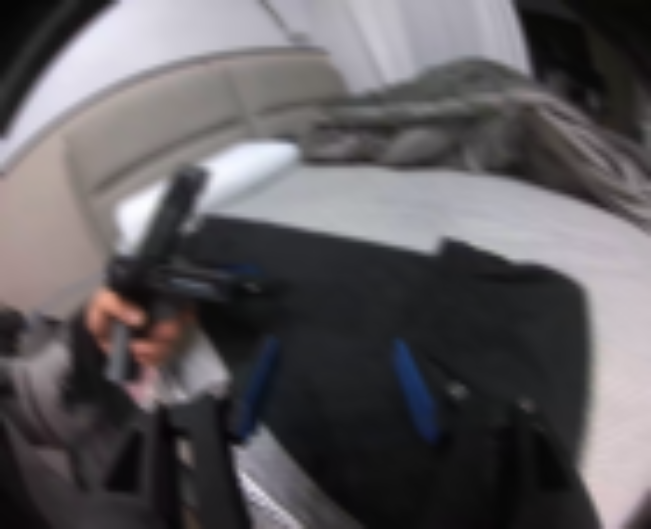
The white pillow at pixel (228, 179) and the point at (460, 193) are 768 mm apart.
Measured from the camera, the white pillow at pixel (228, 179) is 823 mm away.
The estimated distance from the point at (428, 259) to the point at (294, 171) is 832 mm.
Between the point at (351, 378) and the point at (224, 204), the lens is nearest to the point at (351, 378).
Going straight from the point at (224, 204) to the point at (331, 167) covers 422 mm.
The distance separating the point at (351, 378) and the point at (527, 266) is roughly 247 mm.
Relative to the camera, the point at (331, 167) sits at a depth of 896 mm.
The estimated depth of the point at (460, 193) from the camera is 495 mm.
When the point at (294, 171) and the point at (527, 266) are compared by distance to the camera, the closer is the point at (527, 266).
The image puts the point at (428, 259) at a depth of 315 mm.
